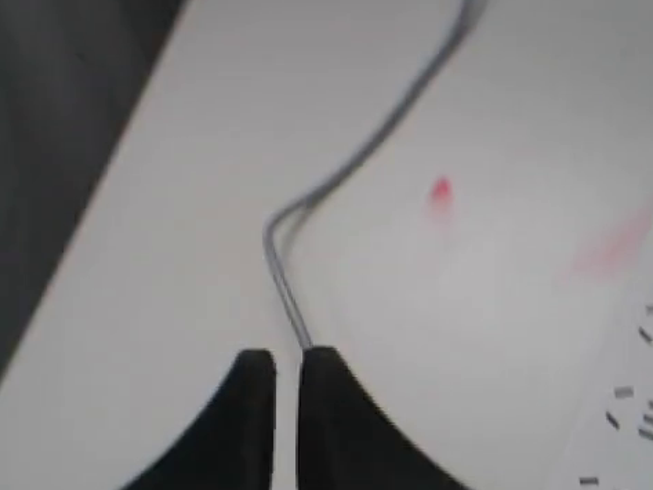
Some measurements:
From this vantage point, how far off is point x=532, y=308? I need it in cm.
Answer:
37.9 cm.
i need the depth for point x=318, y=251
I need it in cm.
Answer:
Roughly 44.6 cm.
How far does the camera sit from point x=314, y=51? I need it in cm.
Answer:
Its depth is about 53.0 cm.
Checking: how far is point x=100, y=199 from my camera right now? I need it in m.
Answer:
Maybe 0.549 m.
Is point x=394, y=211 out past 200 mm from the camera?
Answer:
Yes.
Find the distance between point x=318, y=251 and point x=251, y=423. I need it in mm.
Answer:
Roughly 358 mm in a straight line.
